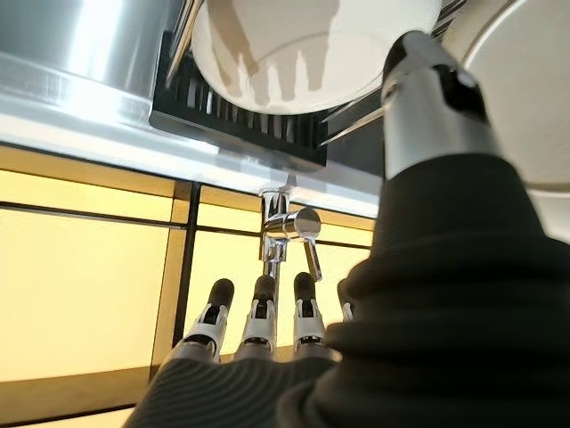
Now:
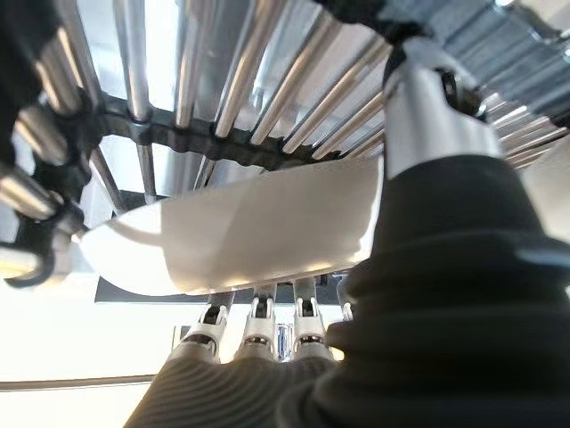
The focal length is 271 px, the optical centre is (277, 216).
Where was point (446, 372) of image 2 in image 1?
on the gripper
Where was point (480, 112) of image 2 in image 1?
on the gripper
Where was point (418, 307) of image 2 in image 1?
on the gripper
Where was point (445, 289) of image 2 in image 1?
on the gripper
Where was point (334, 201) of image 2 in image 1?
out of view
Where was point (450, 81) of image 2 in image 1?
on the gripper
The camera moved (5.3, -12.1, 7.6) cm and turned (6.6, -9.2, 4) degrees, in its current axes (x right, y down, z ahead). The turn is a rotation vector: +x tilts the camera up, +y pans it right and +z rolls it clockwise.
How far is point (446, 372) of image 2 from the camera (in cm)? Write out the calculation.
In image 1: it moves with the camera, so can't triangulate
Depth ~ 4.2 cm
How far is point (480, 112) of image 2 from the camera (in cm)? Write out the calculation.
In image 1: it moves with the camera, so can't triangulate
Depth ~ 6.0 cm
